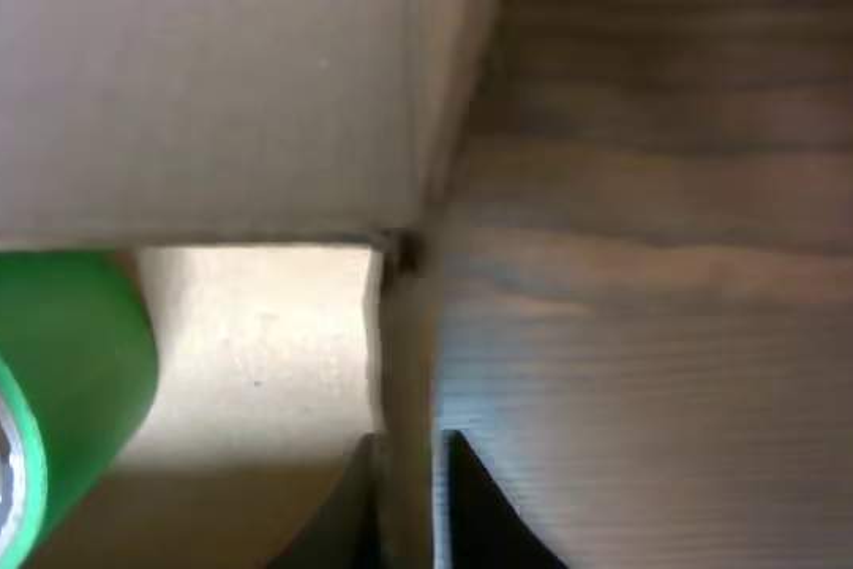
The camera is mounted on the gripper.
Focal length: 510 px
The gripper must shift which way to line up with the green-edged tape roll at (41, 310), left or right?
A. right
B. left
B
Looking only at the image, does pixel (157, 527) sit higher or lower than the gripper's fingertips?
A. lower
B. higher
A
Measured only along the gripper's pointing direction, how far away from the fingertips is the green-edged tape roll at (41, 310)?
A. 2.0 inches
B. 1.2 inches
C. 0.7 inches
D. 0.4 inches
B
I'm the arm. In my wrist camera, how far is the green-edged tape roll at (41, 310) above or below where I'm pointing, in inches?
up 0.7 inches
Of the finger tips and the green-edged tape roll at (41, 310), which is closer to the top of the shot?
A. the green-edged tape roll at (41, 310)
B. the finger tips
A
